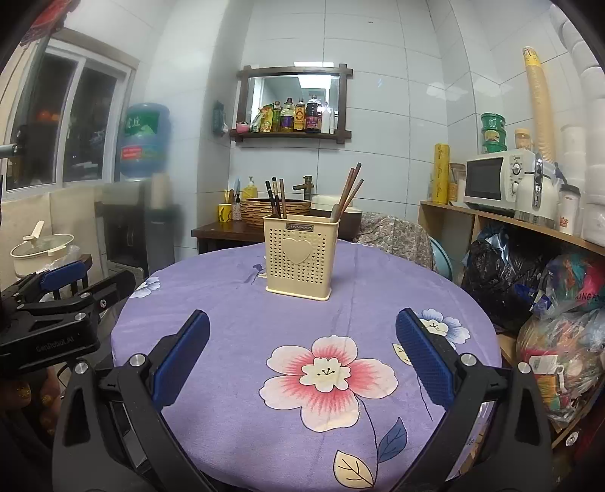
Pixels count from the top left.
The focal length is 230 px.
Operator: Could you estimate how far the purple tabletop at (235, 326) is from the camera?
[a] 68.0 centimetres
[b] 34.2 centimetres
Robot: b
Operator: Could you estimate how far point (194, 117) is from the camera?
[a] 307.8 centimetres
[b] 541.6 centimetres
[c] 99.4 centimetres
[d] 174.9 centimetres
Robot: c
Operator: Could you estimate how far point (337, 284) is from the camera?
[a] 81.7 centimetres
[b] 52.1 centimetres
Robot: b
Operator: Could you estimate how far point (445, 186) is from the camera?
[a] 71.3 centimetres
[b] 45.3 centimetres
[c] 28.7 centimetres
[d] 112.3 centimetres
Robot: d
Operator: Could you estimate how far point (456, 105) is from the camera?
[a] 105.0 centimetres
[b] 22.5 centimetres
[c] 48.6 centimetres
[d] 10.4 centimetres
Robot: a
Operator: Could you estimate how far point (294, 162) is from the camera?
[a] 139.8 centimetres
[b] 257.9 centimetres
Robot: a
